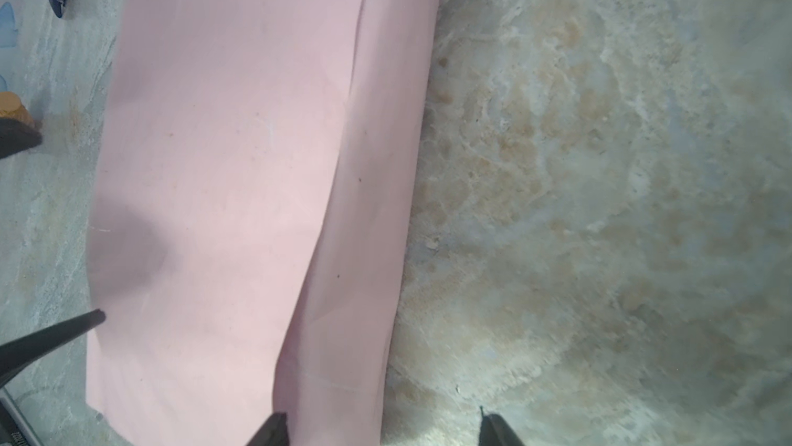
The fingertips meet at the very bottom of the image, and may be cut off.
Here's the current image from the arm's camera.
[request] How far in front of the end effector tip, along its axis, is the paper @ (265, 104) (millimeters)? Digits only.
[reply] 70
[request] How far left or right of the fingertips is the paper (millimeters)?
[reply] 40 to the left
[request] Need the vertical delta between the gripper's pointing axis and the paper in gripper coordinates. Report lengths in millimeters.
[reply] 69 up
